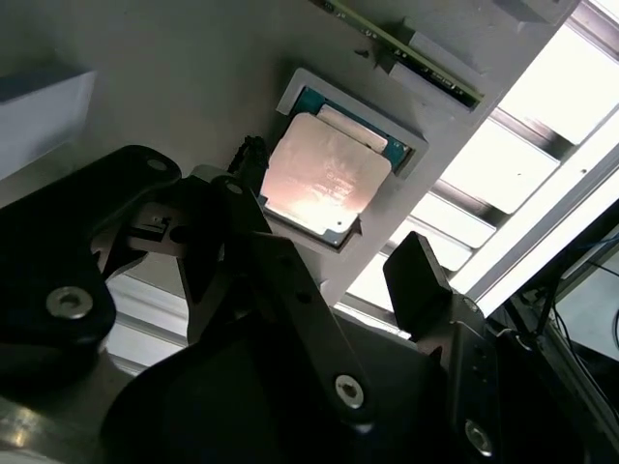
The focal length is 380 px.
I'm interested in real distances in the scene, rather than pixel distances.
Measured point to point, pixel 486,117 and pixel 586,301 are 125.7 centimeters apart.
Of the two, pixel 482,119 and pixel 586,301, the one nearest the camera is pixel 482,119.
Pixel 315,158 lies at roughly 14.6 centimeters from the camera.
